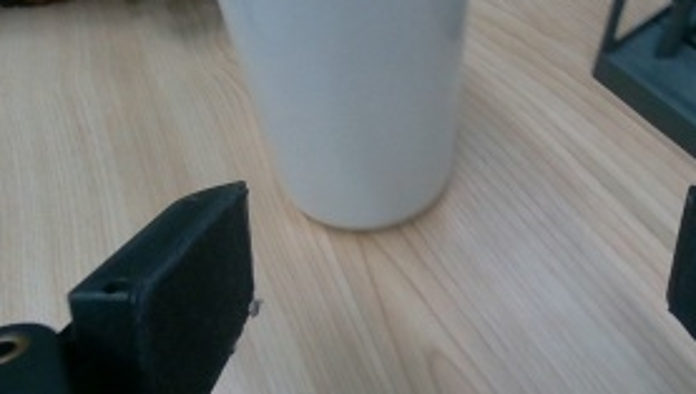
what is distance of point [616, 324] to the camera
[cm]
Close to 16.1 cm.
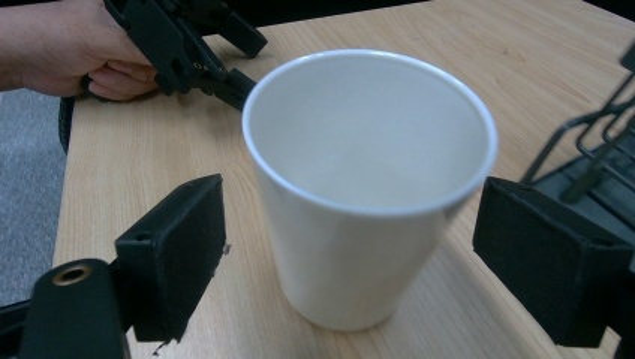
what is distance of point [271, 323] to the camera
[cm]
Close to 15.3 cm.
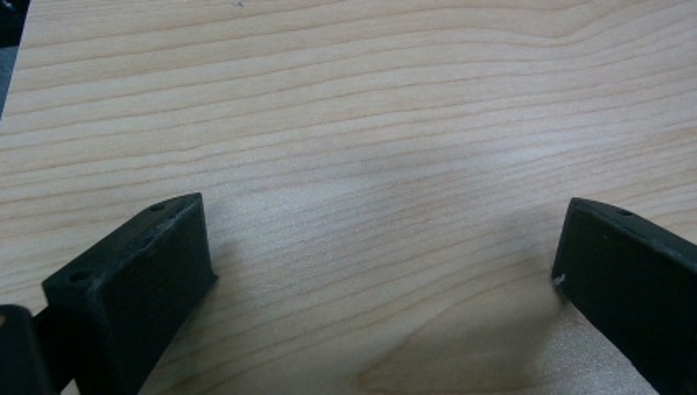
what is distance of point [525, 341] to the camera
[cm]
Close to 9.7 cm.
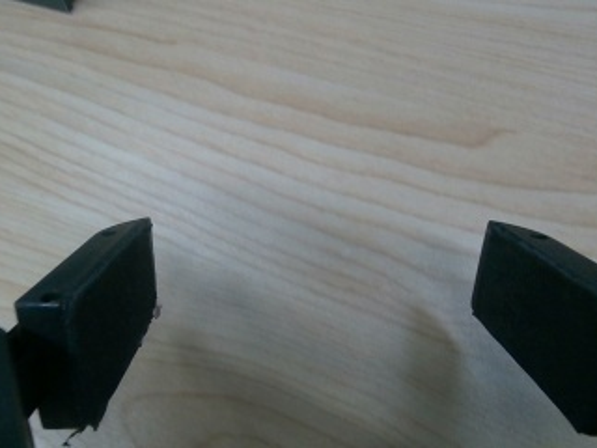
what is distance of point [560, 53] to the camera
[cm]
Close to 17.4 cm.
